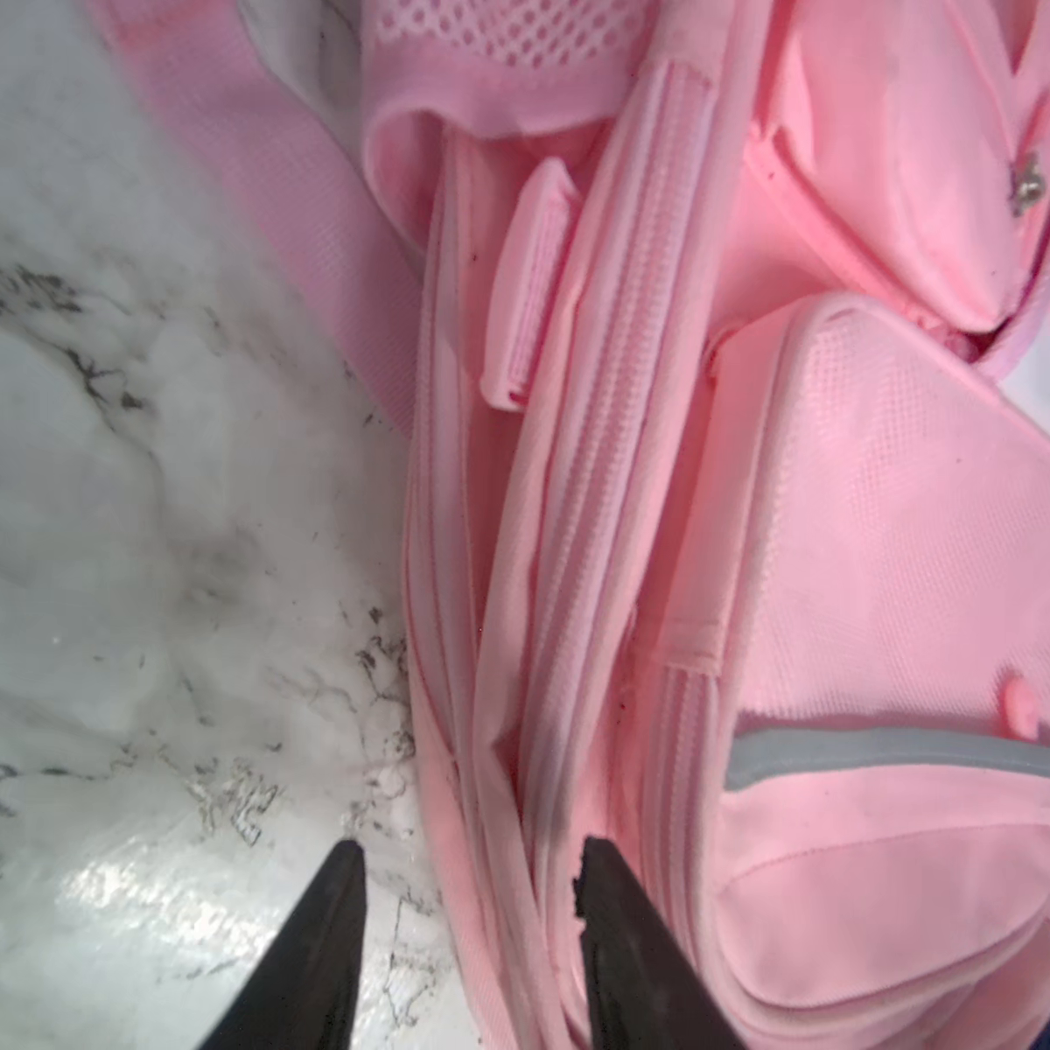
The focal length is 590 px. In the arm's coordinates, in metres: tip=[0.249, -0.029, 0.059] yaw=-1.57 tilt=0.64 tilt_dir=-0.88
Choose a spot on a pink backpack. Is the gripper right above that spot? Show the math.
Pink backpack: pixel (805, 304)
Spot straight below the gripper: (351, 743)
Offset right in the image ≈ 0.069 m
Offset up in the image ≈ 0.088 m
Image right, in the arm's axes = (cos(yaw), sin(yaw)) = (cos(-1.57), sin(-1.57)) = (0.001, -1.000)
Image up, in the arm's axes = (-sin(yaw), cos(yaw)) = (1.000, 0.001)
Move = offset right × image right + offset up × image up = 0.069 × (0.001, -1.000) + 0.088 × (1.000, 0.001) = (0.088, -0.069) m
Goal = tip + move = (0.249, -0.029) + (0.088, -0.069) = (0.337, -0.098) m
Length of the move = √(0.088² + (-0.069)²) = 0.112 m
Lined up (within 0.02 m)? 0.112 ≥ 0.02, so no
